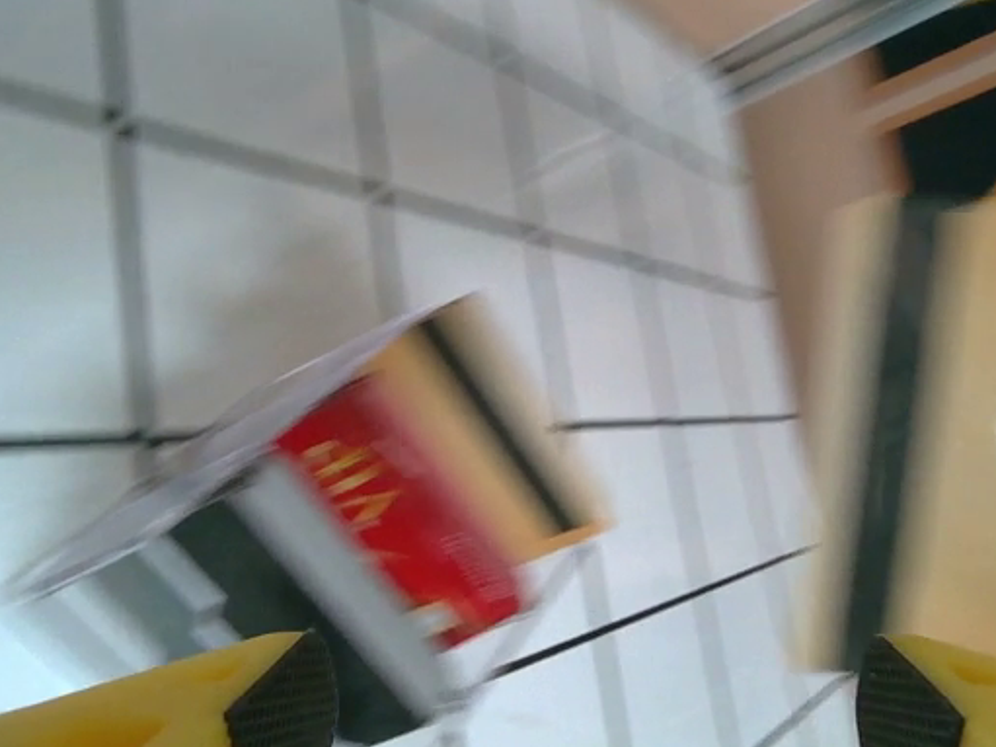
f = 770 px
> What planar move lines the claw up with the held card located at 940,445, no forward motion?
right: 5.8 cm, up: 0.6 cm
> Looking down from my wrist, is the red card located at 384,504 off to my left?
yes
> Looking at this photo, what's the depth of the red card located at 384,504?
about 21.7 cm
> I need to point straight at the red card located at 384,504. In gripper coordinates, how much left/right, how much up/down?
left: 5.8 cm, down: 5.3 cm
